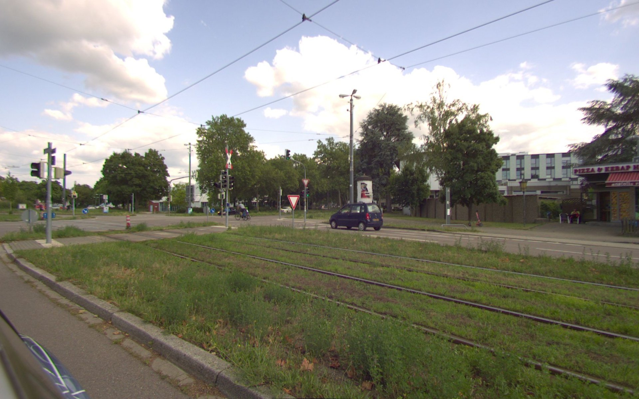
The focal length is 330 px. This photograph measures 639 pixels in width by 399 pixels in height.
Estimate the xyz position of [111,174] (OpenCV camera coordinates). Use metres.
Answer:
(-39.43, -4.45, 64.46)

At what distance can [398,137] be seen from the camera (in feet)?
174

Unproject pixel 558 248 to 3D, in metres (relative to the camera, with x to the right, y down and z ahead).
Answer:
(8.83, 1.75, 12.02)

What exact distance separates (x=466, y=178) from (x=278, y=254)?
65.2ft

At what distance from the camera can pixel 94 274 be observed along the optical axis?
647cm

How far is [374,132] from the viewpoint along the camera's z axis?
53588 mm

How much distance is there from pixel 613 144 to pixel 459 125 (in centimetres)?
3001

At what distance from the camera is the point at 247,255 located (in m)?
9.99

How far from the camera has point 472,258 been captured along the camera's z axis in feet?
29.0

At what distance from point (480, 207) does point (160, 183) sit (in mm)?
58356

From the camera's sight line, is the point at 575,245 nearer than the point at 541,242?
Yes

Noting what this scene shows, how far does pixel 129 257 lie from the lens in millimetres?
8453

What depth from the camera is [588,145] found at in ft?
152

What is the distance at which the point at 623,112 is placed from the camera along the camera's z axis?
4120cm

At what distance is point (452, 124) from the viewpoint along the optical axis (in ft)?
95.9

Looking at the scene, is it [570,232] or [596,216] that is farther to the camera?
[596,216]

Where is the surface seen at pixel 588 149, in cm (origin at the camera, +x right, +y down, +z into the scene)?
(3651, -639, 4431)

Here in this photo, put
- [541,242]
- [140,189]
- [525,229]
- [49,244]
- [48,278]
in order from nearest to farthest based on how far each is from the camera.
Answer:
[48,278] < [49,244] < [541,242] < [525,229] < [140,189]

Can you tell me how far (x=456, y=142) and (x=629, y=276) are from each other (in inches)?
804

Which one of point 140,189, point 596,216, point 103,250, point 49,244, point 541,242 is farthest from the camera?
point 140,189

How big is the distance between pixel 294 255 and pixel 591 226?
73.1 feet

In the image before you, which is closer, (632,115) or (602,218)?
(602,218)

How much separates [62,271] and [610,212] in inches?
1251
